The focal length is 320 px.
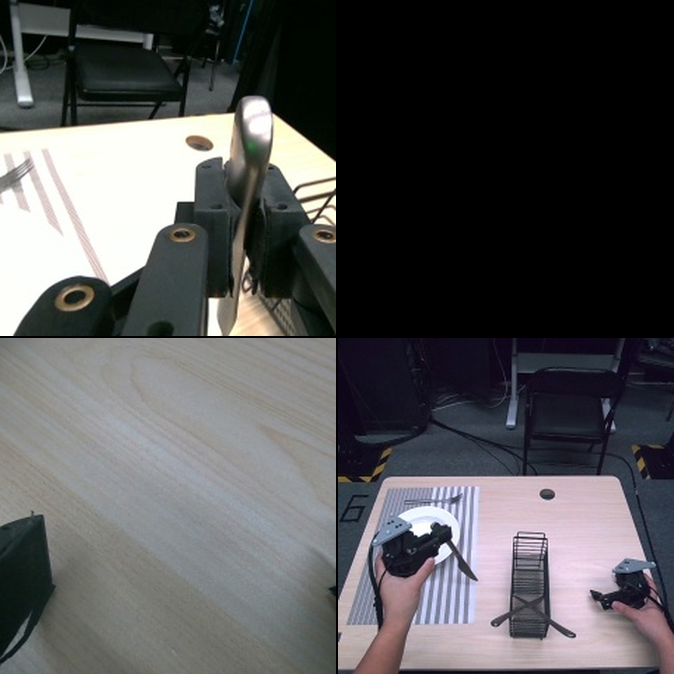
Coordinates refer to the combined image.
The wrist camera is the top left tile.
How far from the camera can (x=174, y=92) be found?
1235 mm

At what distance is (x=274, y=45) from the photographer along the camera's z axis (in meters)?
1.588

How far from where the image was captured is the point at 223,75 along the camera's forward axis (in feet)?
8.522

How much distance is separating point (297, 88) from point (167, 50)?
1404 mm

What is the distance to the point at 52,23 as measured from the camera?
6.277ft

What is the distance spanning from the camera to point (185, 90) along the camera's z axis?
129.1cm

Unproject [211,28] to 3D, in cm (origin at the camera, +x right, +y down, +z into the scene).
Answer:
(28.7, -90.9, 207.1)

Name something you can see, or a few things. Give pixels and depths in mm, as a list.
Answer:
- knife [251, 142]: 75 mm

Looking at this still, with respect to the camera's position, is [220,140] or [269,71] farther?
[269,71]

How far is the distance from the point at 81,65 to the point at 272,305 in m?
1.122

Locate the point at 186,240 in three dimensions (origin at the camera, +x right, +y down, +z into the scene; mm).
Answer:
(4, 16, 69)

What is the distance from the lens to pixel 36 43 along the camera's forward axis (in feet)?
7.182

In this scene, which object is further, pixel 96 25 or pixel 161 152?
pixel 96 25

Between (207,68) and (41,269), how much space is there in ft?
8.418

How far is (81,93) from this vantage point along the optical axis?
1153 mm

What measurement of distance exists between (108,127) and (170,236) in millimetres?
497

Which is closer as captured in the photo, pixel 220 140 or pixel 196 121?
pixel 220 140

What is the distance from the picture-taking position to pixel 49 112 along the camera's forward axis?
1767 millimetres
